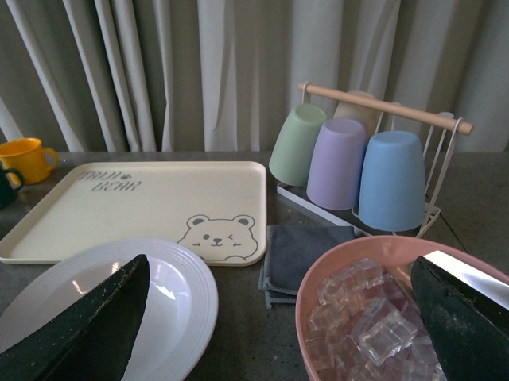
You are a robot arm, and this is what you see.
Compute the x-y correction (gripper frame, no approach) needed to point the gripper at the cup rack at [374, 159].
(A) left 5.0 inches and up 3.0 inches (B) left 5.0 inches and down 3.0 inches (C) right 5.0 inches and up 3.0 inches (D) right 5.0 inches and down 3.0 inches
D
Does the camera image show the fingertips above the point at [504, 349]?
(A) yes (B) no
A
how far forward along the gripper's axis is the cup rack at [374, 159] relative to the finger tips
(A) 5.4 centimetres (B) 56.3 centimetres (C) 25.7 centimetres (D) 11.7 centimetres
C
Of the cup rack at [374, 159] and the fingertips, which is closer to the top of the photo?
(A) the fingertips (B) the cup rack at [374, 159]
B
